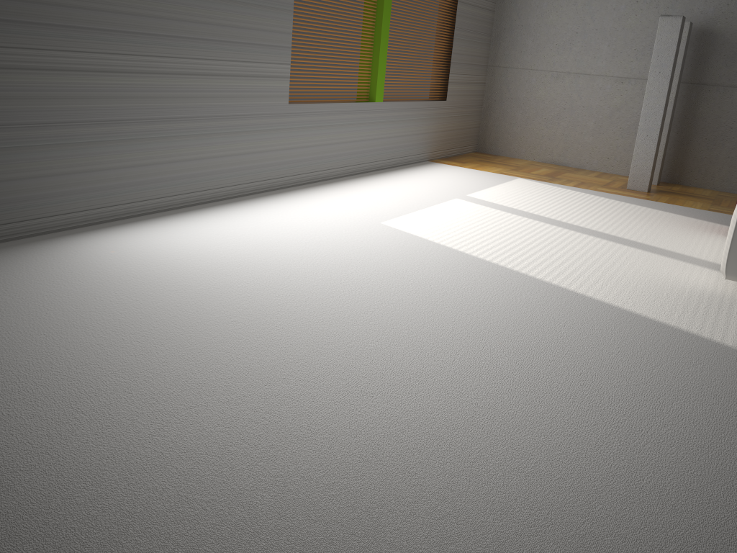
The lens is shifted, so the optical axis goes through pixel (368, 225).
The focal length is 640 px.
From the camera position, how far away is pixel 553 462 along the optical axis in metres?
1.81

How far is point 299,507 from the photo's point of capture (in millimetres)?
1544

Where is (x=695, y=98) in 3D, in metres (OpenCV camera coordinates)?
(3.51, -1.36, 6.82)

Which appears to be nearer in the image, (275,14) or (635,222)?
(275,14)

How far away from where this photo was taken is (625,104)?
7203 millimetres

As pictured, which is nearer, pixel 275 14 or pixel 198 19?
pixel 198 19

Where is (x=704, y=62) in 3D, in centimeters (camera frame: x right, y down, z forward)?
(355, -172, 672)

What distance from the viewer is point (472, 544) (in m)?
1.47

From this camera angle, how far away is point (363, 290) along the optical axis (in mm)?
3013

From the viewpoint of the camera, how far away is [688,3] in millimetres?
6708

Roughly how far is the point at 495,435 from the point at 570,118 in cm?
629

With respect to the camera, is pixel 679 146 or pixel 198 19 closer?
pixel 198 19

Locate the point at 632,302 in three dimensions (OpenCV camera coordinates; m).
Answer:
(1.32, 0.38, 3.18)

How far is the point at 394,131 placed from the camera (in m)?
6.34

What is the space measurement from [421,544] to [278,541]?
327 millimetres

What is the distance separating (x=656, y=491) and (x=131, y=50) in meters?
3.33

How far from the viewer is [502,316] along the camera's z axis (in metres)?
2.85

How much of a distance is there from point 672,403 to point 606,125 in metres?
5.70

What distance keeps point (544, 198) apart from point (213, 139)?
2.93m

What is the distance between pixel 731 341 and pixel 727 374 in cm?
39

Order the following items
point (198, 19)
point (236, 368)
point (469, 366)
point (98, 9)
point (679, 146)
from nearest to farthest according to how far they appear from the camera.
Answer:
point (236, 368) → point (469, 366) → point (98, 9) → point (198, 19) → point (679, 146)

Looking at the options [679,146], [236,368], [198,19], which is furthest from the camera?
[679,146]

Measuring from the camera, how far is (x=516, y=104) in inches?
310
